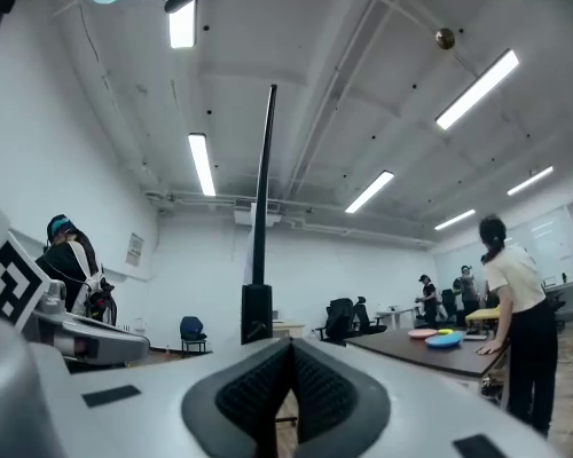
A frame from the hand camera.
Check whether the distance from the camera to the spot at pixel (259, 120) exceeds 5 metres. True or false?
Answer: false
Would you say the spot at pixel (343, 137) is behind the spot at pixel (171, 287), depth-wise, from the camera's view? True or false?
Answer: false
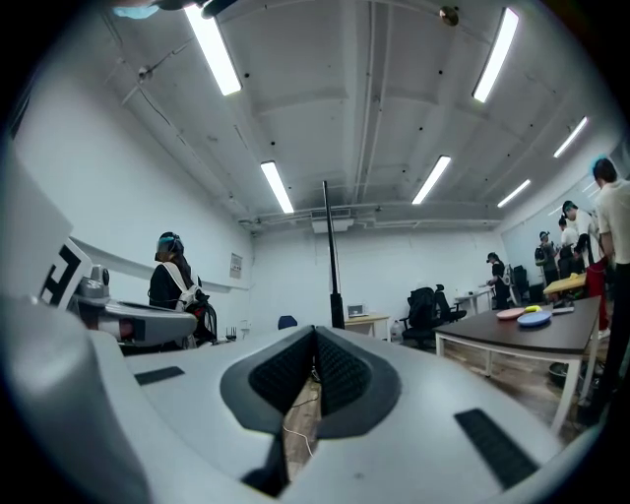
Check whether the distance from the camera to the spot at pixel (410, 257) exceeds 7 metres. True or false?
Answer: false
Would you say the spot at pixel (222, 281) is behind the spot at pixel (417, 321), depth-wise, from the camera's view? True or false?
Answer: true
